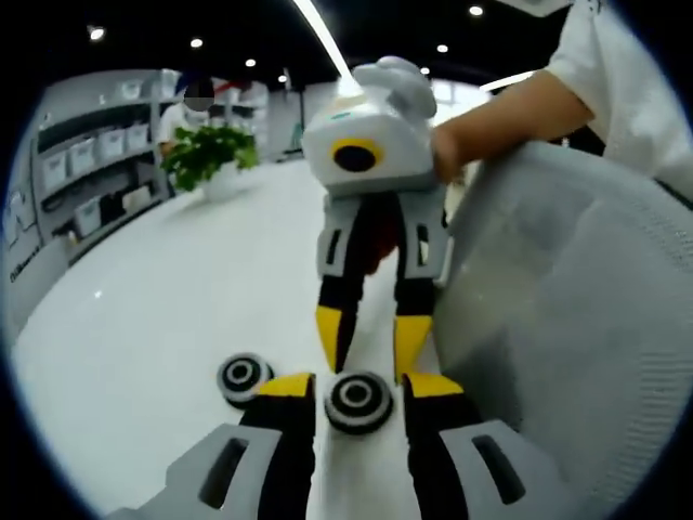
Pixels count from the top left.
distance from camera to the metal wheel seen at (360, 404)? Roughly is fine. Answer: Approx. 12 cm.
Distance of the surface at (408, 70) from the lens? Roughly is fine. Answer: Approx. 9 cm.
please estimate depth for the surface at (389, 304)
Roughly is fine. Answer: Approx. 22 cm.
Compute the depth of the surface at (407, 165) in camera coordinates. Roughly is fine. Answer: Approx. 12 cm.
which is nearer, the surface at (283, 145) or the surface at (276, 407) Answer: The surface at (276, 407).
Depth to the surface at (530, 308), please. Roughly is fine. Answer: Approx. 13 cm.
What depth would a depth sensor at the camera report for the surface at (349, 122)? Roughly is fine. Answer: Approx. 10 cm.
